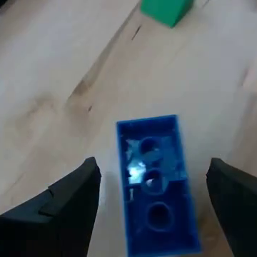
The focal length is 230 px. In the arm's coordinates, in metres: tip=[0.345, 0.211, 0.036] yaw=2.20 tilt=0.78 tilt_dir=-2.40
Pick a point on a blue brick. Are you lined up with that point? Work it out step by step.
Blue brick: pixel (155, 181)
Where the gripper would land, going straight down: (152, 172)
Gap right in the image ≈ 0.001 m
Gap up in the image ≈ -0.004 m
Image right, in the arm's axes = (cos(yaw), sin(yaw)) = (cos(2.20), sin(2.20)) = (-0.589, 0.808)
Image up, in the arm's axes = (-sin(yaw), cos(yaw)) = (-0.808, -0.589)
Move = gap right · image right + gap up · image up = 0.001 · (-0.589, 0.808) + (-0.004) · (-0.808, -0.589) = (0.003, 0.003) m
Target = tip + move = (0.345, 0.211) + (0.003, 0.003) = (0.348, 0.214) m
Length of the move = √(0.003² + 0.003²) = 0.004 m
Lined up (within 0.02 m)? 0.004 < 0.02, so yes
